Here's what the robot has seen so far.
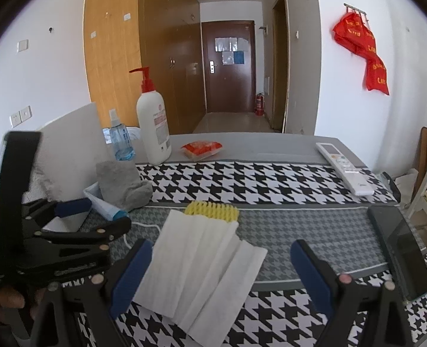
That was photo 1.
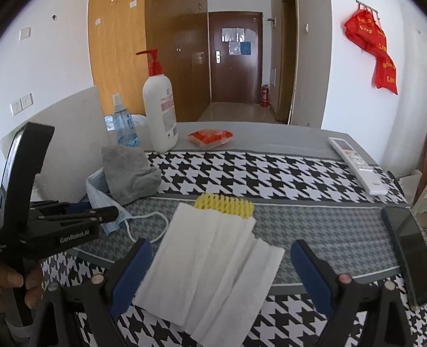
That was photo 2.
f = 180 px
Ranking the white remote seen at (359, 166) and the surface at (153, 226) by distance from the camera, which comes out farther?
The white remote seen at (359, 166)
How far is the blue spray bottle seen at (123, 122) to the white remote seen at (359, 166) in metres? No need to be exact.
0.47 meters
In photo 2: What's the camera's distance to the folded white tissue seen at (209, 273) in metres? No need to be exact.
0.13 meters
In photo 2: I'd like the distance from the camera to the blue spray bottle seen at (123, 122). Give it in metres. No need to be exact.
0.35 meters
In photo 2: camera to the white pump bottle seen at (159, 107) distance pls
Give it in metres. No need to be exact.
0.29 meters
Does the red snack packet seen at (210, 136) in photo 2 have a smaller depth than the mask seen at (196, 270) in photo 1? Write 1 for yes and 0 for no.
0
